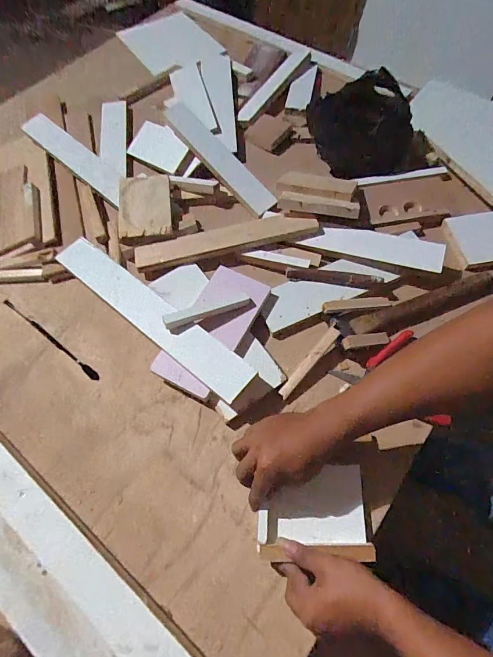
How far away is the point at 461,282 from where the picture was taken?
63.6 cm

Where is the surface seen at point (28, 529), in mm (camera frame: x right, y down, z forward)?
(-277, 256, 464)

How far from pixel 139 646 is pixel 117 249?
0.587m

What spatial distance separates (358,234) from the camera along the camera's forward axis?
660mm

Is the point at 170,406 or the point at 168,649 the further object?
the point at 170,406

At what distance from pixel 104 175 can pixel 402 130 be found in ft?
2.039

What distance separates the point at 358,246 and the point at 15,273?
2.042 feet

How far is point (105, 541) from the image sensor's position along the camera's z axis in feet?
1.592

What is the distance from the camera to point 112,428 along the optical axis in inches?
22.26

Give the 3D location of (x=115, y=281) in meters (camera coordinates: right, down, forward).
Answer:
(-0.216, -0.077, 0.602)

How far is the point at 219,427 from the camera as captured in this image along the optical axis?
55.3 cm

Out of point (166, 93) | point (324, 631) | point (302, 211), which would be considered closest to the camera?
point (324, 631)

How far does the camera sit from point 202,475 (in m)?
0.530

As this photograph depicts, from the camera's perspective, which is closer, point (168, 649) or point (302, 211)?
point (168, 649)

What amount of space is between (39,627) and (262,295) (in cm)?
52.6

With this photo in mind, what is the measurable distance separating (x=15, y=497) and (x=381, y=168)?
3.140 ft

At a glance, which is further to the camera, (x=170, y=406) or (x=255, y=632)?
(x=170, y=406)

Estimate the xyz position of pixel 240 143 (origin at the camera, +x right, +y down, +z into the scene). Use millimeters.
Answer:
(-12, -418, 823)

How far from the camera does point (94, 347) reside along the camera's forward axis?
0.617 metres

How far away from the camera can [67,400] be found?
1.907 feet

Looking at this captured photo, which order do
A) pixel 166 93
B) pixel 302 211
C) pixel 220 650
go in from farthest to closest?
1. pixel 166 93
2. pixel 302 211
3. pixel 220 650

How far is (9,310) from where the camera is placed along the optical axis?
64.2cm

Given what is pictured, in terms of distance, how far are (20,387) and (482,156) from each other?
1103 mm
